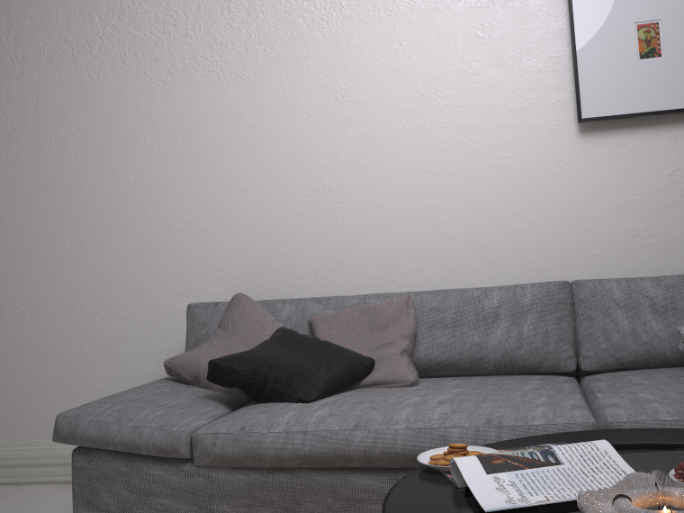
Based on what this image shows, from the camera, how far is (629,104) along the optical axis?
3.00 meters

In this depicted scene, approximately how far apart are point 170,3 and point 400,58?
41.7 inches

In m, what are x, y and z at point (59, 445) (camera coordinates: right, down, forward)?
(-1.24, 0.83, 3.59)

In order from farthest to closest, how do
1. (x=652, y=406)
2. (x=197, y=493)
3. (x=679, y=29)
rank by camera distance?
(x=679, y=29), (x=197, y=493), (x=652, y=406)

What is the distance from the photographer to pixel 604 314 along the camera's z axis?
9.07ft

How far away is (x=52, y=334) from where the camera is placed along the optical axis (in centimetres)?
361

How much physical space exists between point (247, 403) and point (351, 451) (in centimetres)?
68

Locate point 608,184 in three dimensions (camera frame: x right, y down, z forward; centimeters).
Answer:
(105, -28, 309)

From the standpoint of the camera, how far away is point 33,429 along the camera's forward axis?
3.63 metres

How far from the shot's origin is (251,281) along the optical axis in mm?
3409

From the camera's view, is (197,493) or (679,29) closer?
(197,493)

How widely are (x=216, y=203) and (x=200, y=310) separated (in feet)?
1.75

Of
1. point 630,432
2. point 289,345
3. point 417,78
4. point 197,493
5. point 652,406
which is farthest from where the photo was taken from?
point 417,78

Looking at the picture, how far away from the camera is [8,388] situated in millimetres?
3661

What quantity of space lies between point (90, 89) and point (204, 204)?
2.46 feet

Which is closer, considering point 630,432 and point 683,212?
point 630,432

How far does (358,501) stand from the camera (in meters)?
2.13

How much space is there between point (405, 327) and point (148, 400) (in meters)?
0.89

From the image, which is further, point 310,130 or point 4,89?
point 4,89

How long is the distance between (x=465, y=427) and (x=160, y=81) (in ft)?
7.12

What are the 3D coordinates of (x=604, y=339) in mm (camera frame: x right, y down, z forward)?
(907, 288, 2739)

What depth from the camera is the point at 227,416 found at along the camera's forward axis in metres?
2.38

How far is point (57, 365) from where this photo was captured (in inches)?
142
